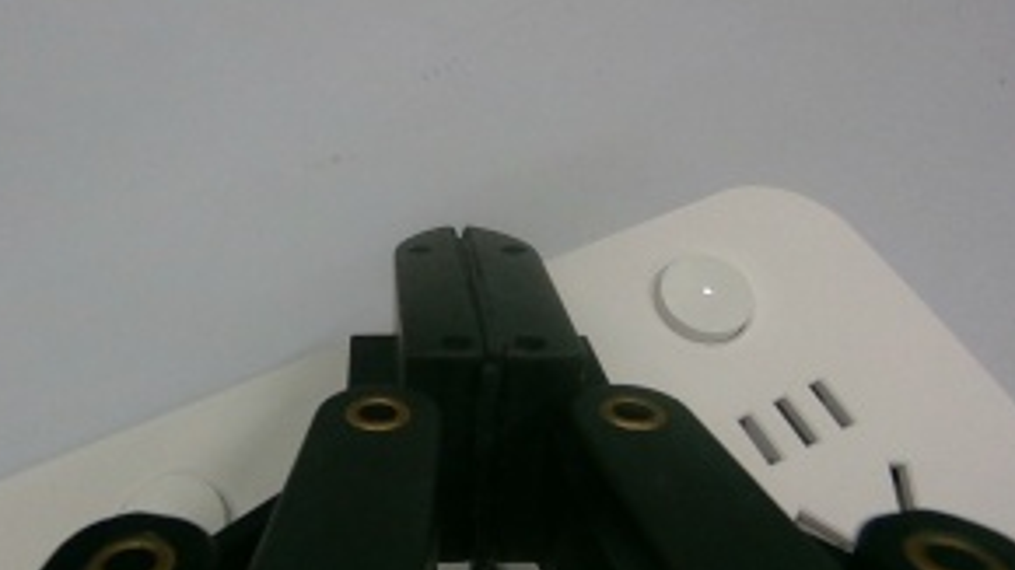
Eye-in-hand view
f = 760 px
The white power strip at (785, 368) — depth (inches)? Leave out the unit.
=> 4.5
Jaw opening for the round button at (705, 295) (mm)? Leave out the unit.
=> 15
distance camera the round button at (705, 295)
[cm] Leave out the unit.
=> 11.8
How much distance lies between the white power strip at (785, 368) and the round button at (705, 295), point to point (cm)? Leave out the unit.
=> 1.6
